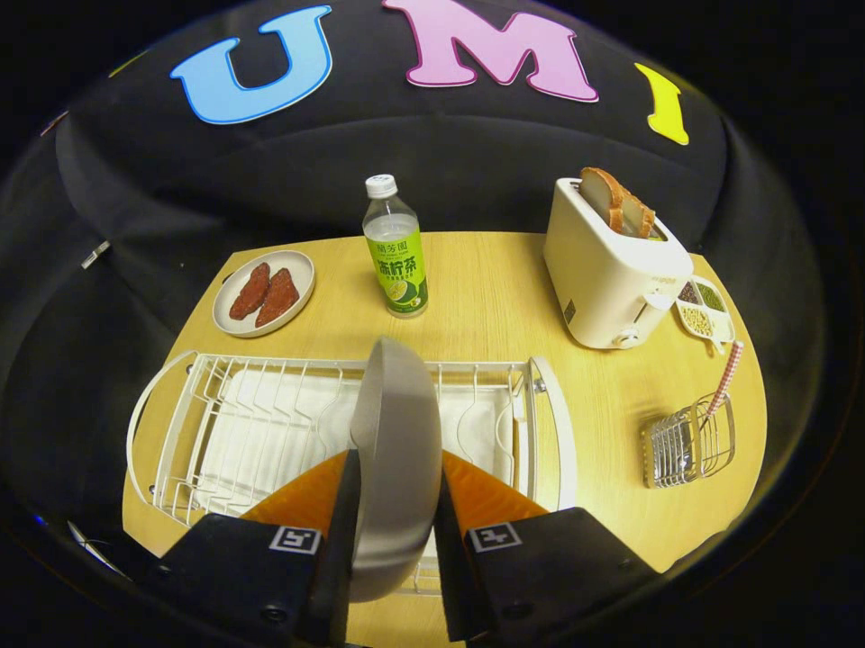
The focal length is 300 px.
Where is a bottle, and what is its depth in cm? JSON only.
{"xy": [395, 247], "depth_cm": 29.8}
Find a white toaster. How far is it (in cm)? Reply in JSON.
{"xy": [613, 270], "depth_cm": 22.2}
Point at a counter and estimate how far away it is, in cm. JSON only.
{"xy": [496, 288], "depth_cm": 40.5}
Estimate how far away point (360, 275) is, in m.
0.47
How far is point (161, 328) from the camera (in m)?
0.71
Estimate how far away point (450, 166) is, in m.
0.44
